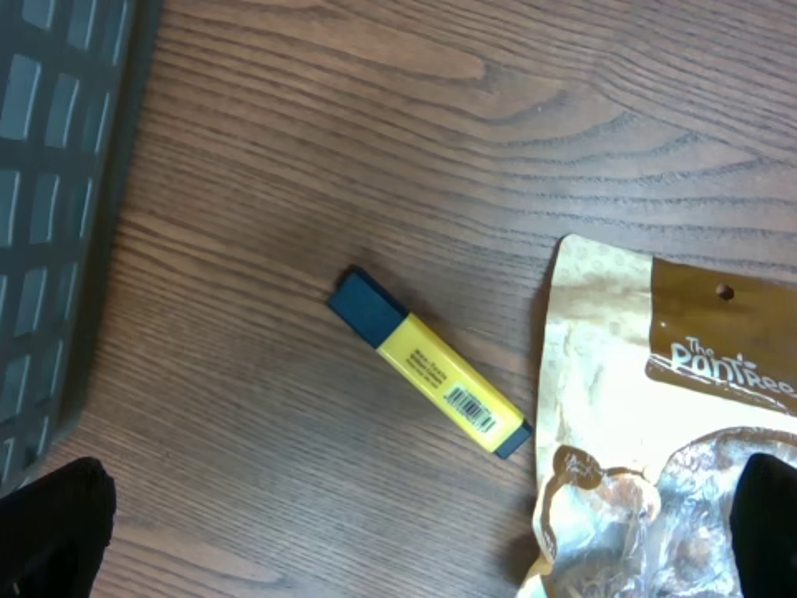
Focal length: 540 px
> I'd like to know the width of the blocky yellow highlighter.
roughly 24 millimeters
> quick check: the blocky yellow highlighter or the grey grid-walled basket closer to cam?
the grey grid-walled basket
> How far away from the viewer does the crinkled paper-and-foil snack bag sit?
roughly 224 millimeters
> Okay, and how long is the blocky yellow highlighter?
roughly 114 millimeters
